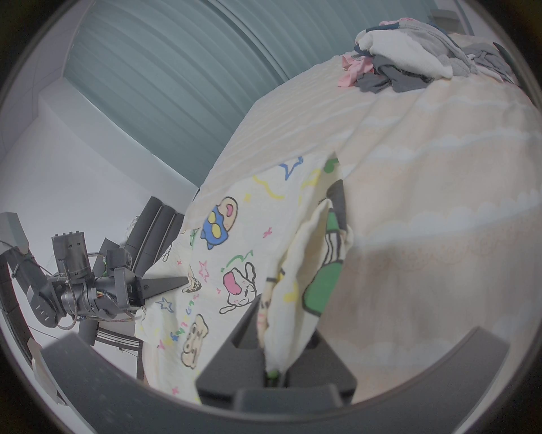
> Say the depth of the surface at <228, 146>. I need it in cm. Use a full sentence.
The surface at <228, 146> has a depth from the camera of 54.1 cm.
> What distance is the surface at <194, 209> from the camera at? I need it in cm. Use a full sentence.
The camera sees the surface at <194, 209> at a depth of 38.2 cm.
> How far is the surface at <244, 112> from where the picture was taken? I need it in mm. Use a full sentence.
The surface at <244, 112> lies at roughly 1126 mm from the camera.
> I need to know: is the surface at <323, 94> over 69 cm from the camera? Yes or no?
No
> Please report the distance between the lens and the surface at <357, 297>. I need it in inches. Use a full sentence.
The surface at <357, 297> is at a depth of 3.0 in.
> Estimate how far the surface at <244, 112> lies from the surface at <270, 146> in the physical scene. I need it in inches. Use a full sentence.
A string stretched from the surface at <270, 146> to the surface at <244, 112> would measure 46.6 in.
